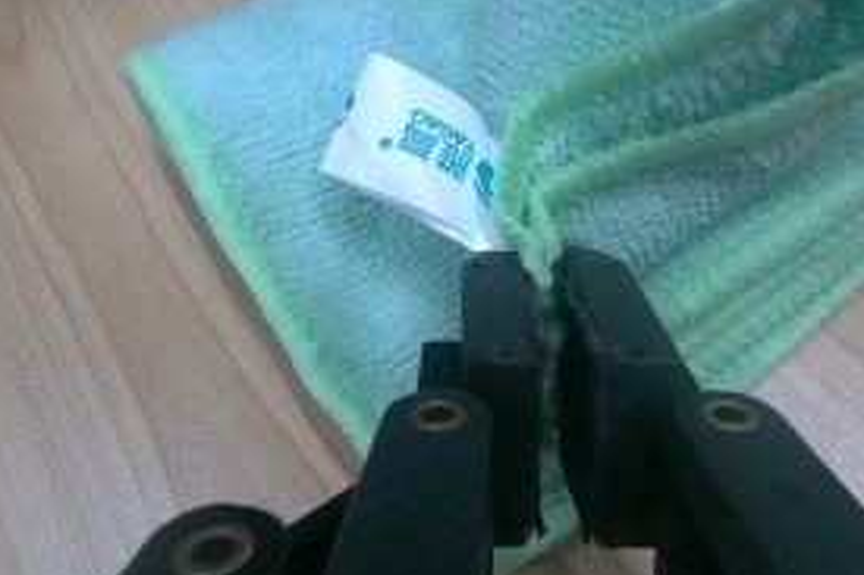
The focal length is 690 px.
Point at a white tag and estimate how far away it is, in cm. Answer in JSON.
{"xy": [413, 149], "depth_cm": 9.6}
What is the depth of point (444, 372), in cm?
8.1
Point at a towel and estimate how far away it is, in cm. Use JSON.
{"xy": [686, 39], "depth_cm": 8.7}
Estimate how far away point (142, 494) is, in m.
0.117
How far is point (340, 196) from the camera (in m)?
0.104
